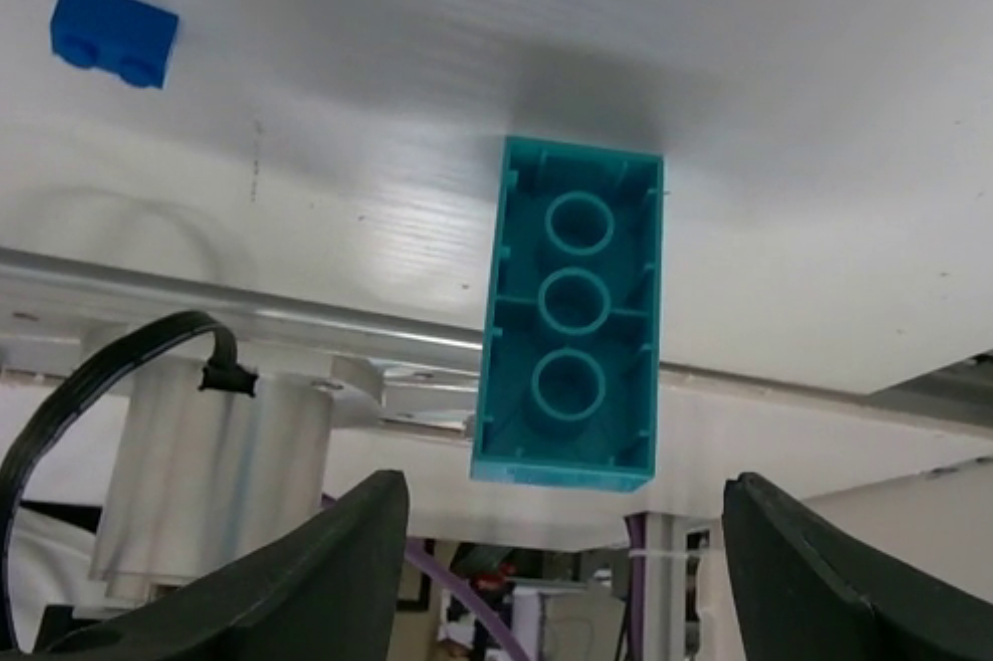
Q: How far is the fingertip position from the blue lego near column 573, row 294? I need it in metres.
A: 0.034
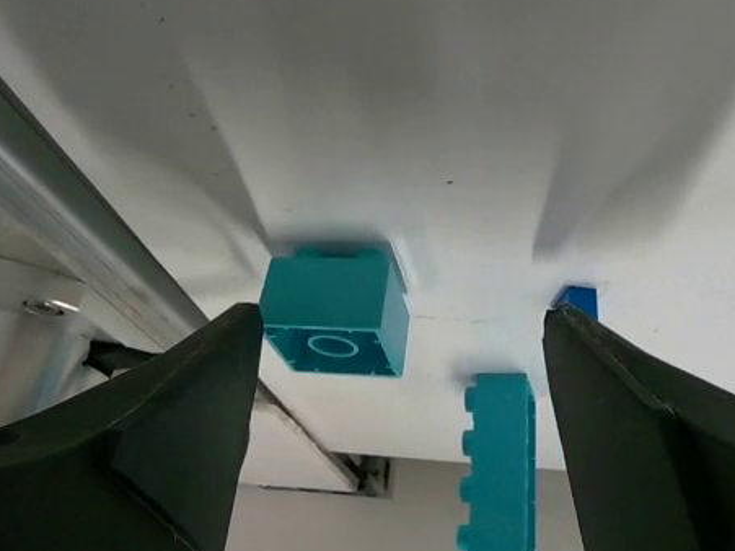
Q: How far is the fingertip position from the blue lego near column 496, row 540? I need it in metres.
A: 0.108
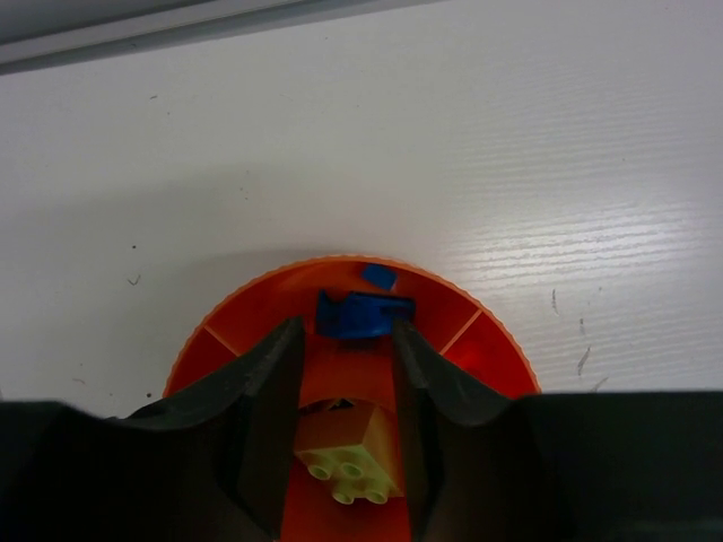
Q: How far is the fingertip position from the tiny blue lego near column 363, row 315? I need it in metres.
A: 0.048
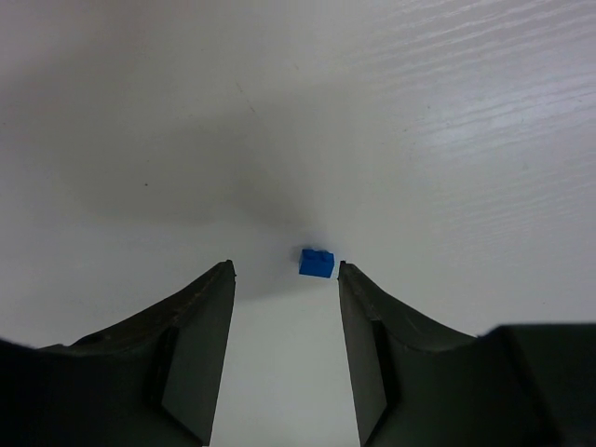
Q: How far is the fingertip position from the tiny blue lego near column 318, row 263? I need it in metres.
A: 0.027
